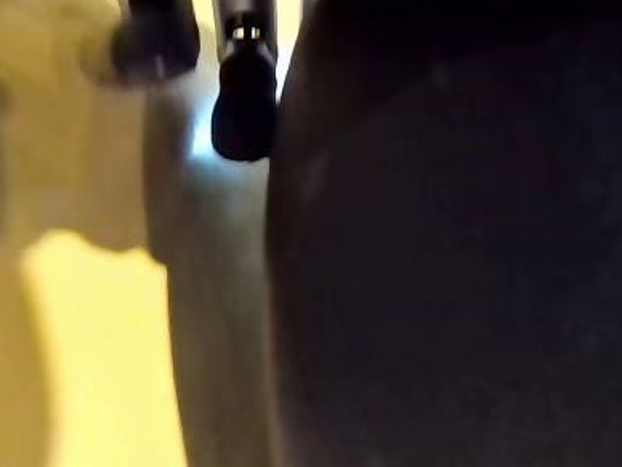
range offset the spot at x=71, y=34 behind the spot at x=440, y=235: 4.2 cm
the spot at x=12, y=244 camera depth: 8.2 cm
the spot at x=42, y=48 camera distance: 9.5 cm
distance from the spot at x=55, y=79 to the spot at x=28, y=103: 0.8 cm
distance between the spot at x=12, y=244 and the spot at x=71, y=34: 4.6 cm
depth of the spot at x=55, y=79: 9.4 cm
